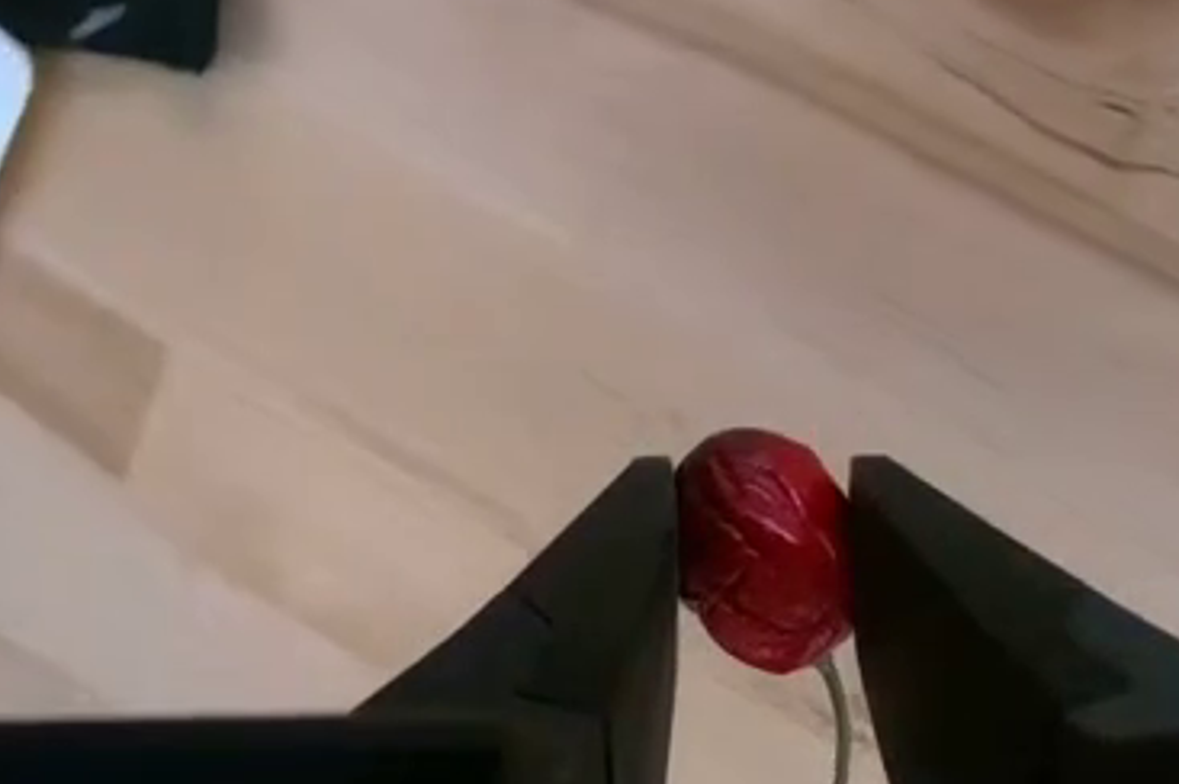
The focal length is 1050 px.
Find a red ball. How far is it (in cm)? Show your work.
Position in the image: (759, 496)
Edges: (757, 431), (769, 668)
Span in the image = sqrt((769 - 757)^2 + (668 - 431)^2) = 237 px
Actual span ≈ 2.2 cm
Depth = focal length * actual span / span in the image = 1050 * 2.2 / 237 = 9.7 cm
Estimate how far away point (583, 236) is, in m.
0.15
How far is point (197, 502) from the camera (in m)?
0.19
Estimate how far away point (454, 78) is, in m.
0.15
